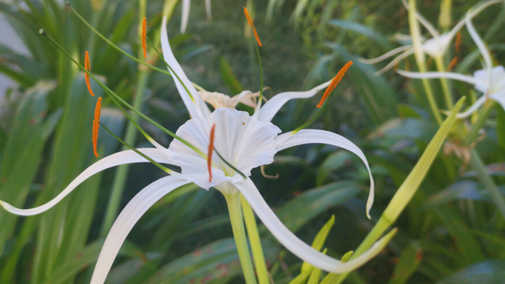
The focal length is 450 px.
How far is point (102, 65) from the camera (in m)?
0.663
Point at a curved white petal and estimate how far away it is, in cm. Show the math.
Position in the image: (93, 171)
Edge pixels: (8, 211), (164, 149)
Size in the image = sqrt((164 - 8)^2 + (211 - 149)^2) = 168 px
True size ≈ 8.1 cm
Depth = focal length * true size / size in the image = 450 * 8.1 / 168 = 21.7 cm
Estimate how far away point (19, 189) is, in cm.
39.1
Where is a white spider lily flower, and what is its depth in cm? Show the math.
Position in the image: (428, 44)
Edge pixels: (365, 62), (502, 0)
Size in the image = sqrt((502 - 365)^2 + (62 - 0)^2) = 150 px
True size ≈ 14.9 cm
Depth = focal length * true size / size in the image = 450 * 14.9 / 150 = 44.7 cm
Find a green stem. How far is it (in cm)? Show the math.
Position in the image: (125, 167)
Edge pixels: (104, 235), (146, 71)
Size in the image = sqrt((146 - 104)^2 + (235 - 71)^2) = 169 px
True size ≈ 14.4 cm
Depth = focal length * true size / size in the image = 450 * 14.4 / 169 = 38.3 cm
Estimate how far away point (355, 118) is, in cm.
66.5
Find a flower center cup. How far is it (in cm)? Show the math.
Position in the image: (228, 145)
Edge pixels: (169, 157), (280, 132)
Size in the image = sqrt((280 - 169)^2 + (157 - 132)^2) = 114 px
True size ≈ 5.8 cm
Depth = focal length * true size / size in the image = 450 * 5.8 / 114 = 22.9 cm
